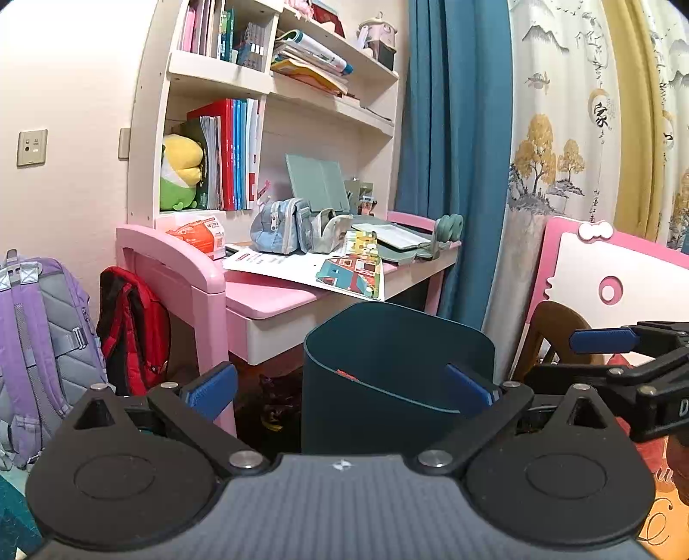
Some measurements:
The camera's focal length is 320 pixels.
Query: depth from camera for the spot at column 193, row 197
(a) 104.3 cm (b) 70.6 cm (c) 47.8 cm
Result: (b) 70.6 cm
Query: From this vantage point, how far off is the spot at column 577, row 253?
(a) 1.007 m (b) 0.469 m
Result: (a) 1.007 m
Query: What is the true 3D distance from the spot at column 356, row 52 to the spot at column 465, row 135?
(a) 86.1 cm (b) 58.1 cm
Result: (b) 58.1 cm
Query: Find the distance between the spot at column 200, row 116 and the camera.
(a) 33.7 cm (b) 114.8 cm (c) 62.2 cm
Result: (c) 62.2 cm
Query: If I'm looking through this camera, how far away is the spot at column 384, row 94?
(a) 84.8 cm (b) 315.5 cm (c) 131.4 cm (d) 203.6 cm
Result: (c) 131.4 cm
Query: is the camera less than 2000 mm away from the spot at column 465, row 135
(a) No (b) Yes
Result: (b) Yes
